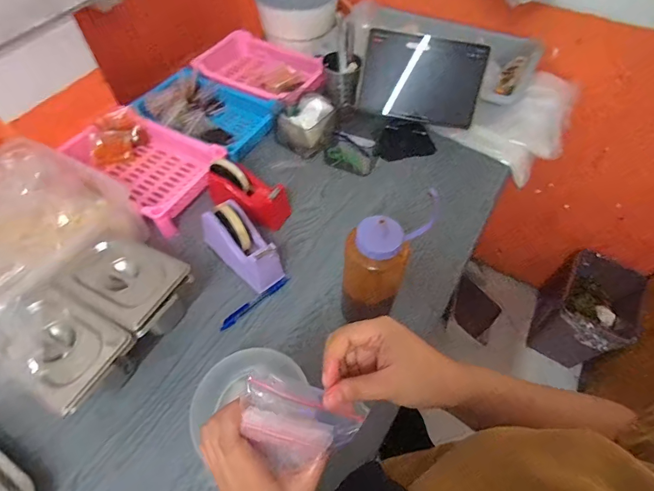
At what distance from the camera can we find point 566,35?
3.048ft

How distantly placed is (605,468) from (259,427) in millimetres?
231

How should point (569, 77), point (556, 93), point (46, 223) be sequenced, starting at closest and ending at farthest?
point (46, 223)
point (556, 93)
point (569, 77)

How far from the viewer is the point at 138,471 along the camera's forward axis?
0.51 metres

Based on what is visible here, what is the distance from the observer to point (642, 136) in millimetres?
988

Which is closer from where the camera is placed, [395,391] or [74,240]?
[395,391]

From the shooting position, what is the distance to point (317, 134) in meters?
0.84

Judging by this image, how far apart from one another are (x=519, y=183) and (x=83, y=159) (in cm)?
94.5

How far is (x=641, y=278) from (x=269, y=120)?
1.26 meters

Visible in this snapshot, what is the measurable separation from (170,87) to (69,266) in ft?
1.61

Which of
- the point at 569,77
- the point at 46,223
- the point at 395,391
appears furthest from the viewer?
the point at 569,77

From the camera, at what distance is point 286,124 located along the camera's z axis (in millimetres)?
819

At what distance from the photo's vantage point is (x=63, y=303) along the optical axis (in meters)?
0.54

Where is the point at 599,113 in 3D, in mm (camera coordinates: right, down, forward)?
(728, -351, 1003)

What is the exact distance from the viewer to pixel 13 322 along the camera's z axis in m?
0.50

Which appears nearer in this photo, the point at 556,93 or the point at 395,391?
the point at 395,391

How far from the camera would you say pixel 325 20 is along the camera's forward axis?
0.92 m

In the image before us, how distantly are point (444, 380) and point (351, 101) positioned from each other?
0.68m

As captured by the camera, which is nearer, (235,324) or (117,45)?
(235,324)

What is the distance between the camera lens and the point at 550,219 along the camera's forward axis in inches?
50.39

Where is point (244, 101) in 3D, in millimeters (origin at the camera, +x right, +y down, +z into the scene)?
(-192, -336, 902)

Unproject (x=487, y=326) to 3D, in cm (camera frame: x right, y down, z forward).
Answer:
(59.5, 30.1, 140.3)

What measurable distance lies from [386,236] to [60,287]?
458 mm
